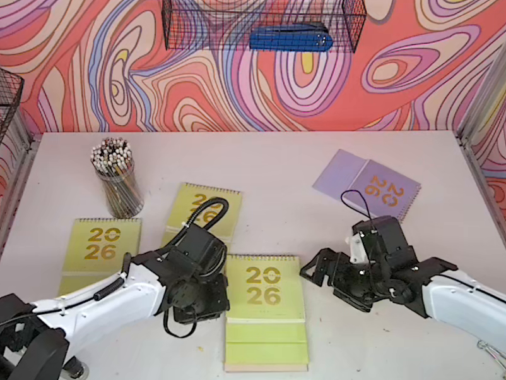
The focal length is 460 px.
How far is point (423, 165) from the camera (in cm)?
116.3
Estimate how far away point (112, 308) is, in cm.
53.3
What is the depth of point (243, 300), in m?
0.894
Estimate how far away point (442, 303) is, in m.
0.598
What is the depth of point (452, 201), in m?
1.090
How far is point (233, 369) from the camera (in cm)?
84.5
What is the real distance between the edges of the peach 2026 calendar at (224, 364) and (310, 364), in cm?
15.5
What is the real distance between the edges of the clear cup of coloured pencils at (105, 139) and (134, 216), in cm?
19.6
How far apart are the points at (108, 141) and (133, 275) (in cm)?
43.4
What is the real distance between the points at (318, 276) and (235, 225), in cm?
28.7
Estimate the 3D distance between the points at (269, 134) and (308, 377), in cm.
63.3
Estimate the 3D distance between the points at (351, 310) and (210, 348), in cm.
28.9
